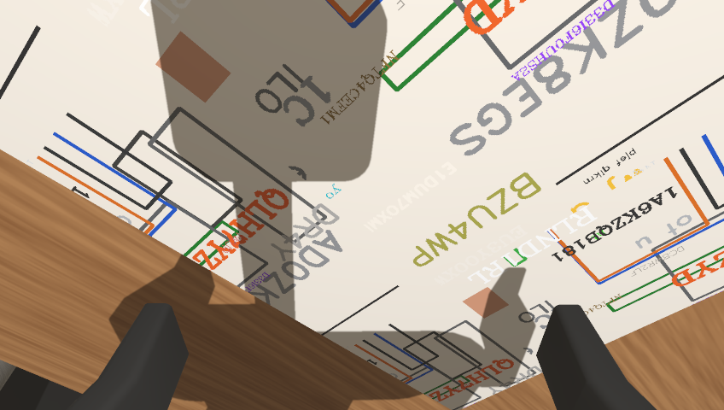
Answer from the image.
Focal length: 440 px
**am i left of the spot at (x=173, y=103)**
No

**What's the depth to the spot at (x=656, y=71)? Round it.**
~10cm

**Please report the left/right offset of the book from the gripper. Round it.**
Right 1cm

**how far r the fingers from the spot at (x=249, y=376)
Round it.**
~13cm

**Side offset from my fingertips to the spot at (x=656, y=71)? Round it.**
Right 7cm

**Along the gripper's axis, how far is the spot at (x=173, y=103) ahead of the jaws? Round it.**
~2cm

